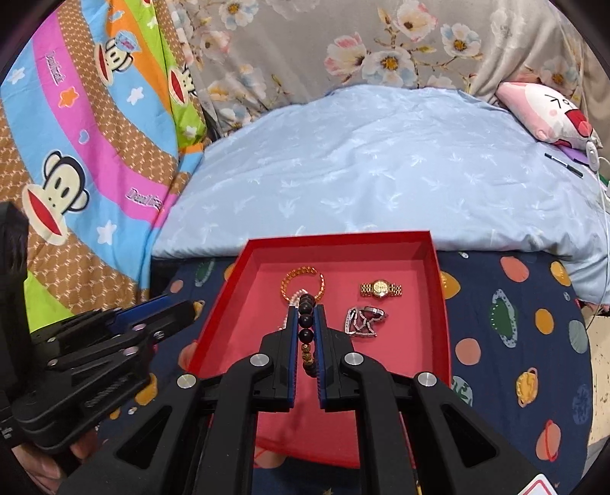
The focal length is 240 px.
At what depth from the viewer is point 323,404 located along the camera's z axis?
65mm

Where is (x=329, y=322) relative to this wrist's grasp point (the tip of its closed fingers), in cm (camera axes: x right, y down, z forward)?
(2.4, 3.8, 12.9)

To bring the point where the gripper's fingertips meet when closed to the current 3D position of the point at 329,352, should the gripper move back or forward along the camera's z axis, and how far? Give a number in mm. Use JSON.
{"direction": "back", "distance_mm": 44}

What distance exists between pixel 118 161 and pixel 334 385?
0.715 meters

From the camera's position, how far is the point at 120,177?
45.4cm

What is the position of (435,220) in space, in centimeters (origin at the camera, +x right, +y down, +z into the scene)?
(17.2, -4.8, 27.8)

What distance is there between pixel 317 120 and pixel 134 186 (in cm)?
60.7

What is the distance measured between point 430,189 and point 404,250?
0.130 metres

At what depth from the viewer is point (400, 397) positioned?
0.208 ft

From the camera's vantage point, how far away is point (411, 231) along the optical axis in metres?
0.254

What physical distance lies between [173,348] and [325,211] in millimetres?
303

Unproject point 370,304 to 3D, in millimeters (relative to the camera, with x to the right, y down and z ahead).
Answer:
(73, 55, 259)

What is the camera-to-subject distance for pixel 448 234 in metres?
0.259

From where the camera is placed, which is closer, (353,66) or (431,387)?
(431,387)

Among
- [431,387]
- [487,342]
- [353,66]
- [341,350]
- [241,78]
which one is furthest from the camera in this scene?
[241,78]

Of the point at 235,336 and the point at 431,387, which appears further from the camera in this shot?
the point at 235,336

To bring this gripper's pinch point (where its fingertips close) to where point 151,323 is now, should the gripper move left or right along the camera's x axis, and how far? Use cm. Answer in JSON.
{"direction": "left", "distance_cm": 9.6}

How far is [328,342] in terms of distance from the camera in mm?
91

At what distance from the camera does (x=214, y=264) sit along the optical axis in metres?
0.386

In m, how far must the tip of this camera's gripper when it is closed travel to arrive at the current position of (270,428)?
0.150

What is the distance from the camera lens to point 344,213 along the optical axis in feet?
1.090

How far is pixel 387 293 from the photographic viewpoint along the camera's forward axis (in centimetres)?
25.2

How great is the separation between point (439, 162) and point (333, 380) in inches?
17.64

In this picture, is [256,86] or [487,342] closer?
[487,342]

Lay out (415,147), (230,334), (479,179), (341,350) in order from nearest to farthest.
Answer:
(341,350) → (230,334) → (479,179) → (415,147)

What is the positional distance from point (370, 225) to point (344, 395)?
261mm

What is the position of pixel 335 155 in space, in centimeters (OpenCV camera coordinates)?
(6.3, -21.8, 47.4)
